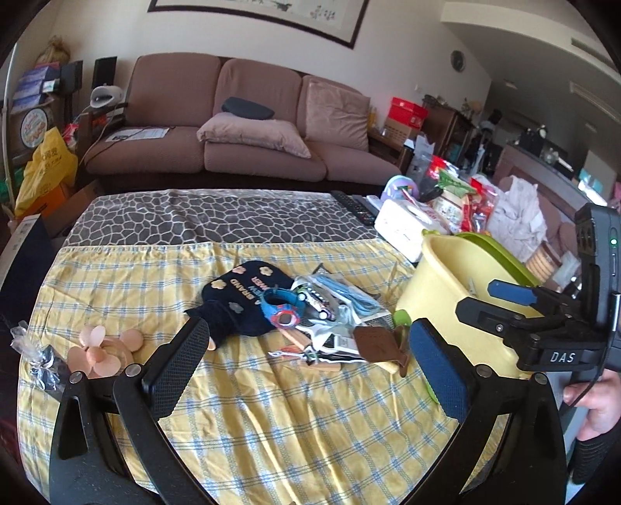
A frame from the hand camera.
Relative to the camera, the point at (x=339, y=418) sits at a depth of 223mm.
Relative to the camera, the point at (x=390, y=250) sits at a depth of 555mm.
Relative to the camera, the point at (x=141, y=163) sits at a depth of 783mm.
Relative to the camera, the point at (x=387, y=125) sits at a depth of 2050mm.
Relative to the camera, the point at (x=367, y=337) sits at a depth of 298mm.
